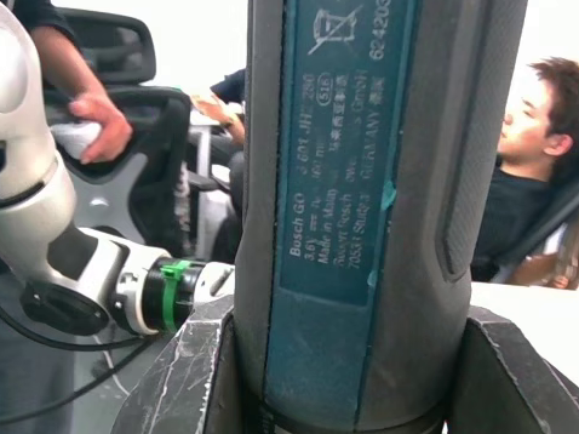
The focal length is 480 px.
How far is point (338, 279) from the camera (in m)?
0.063
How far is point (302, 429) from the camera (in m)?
0.074
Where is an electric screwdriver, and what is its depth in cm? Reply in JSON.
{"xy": [380, 68], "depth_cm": 5.5}
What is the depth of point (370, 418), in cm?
7.1
